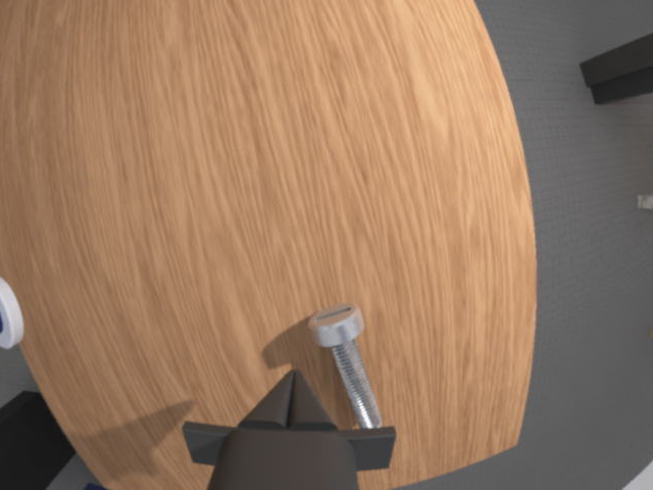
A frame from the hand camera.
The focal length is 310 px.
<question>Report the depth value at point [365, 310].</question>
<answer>Its depth is about 231 mm.</answer>
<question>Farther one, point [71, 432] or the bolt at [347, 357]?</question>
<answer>Point [71, 432], it's more distant.</answer>
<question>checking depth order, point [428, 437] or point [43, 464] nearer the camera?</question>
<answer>It's point [428, 437].</answer>
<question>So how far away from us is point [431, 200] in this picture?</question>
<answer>Approximately 220 mm.</answer>
